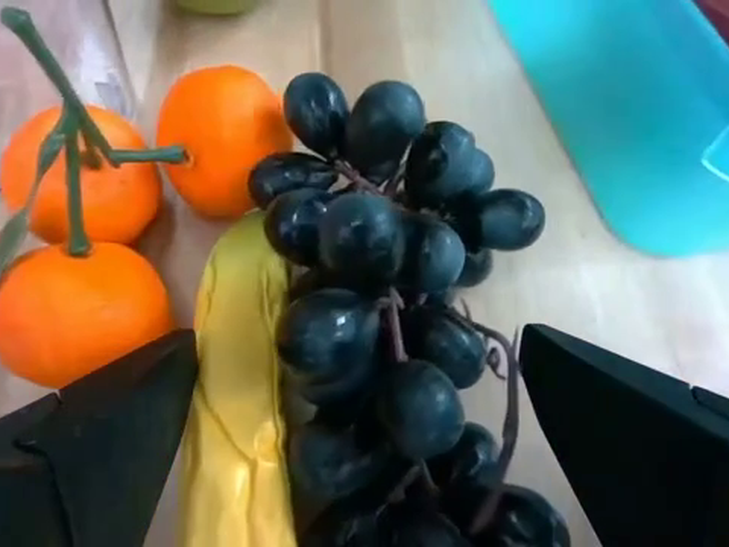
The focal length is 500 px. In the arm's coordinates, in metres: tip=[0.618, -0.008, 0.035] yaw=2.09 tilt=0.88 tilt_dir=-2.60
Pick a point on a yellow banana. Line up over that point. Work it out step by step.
Yellow banana: at (239, 379)
Spot straight below the gripper: (372, 354)
Gap right in the picture ≈ -0.027 m
Gap up in the picture ≈ -0.007 m
Picture right, in the arm's axes = (cos(yaw), sin(yaw)) = (cos(2.09), sin(2.09)) = (-0.496, 0.868)
Picture up, in the arm's axes = (-sin(yaw), cos(yaw)) = (-0.868, -0.496)
Move = gap right · picture right + gap up · picture up = -0.027 · (-0.496, 0.868) + (-0.007) · (-0.868, -0.496) = (0.019, -0.020) m
New position = tip + move = (0.618, -0.008) + (0.019, -0.020) = (0.637, -0.028) m
Length of the move = √(0.019² + (-0.020)²) = 0.028 m
Lined up before moving (within 0.02 m)? 0.028 ≥ 0.02, so no
